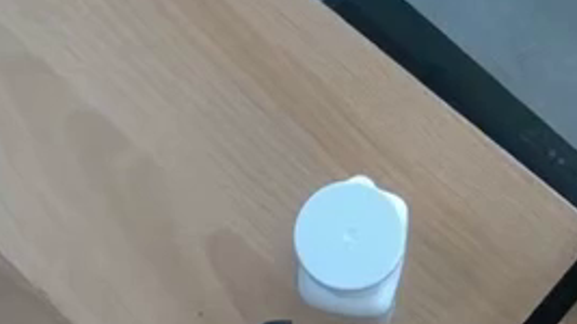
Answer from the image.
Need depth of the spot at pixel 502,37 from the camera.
Approximately 1415 mm.

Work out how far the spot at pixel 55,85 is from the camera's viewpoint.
That's 364 mm.

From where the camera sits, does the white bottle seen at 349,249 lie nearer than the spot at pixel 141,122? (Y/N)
Y

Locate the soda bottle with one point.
No soda bottle in view, so I can't say.

